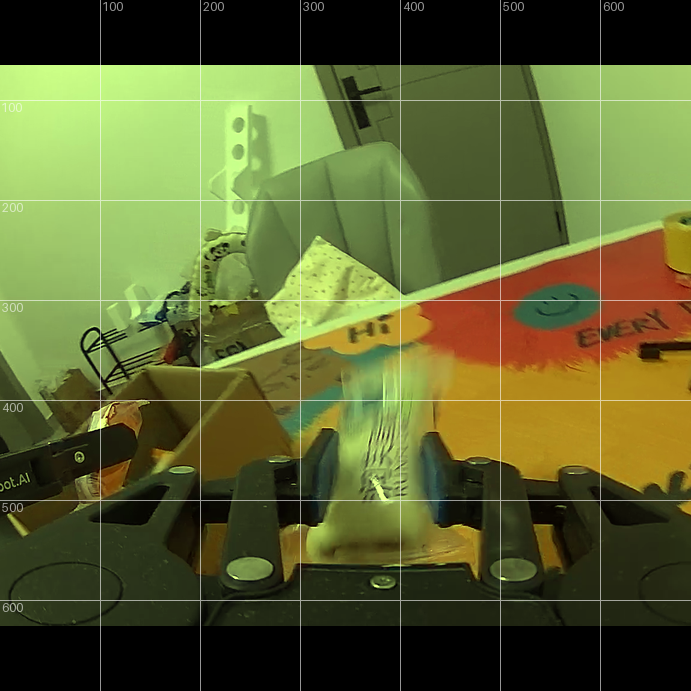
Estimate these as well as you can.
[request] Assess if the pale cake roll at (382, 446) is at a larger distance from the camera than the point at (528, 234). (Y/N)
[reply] N.
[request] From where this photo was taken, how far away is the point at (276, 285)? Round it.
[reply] 1.1 m.
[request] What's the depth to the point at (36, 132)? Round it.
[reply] 1.7 m.
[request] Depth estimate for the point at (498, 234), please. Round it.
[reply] 2.0 m.
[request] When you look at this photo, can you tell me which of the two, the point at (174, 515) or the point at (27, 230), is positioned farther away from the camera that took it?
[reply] The point at (27, 230).
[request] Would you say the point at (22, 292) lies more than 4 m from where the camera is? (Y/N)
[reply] N.
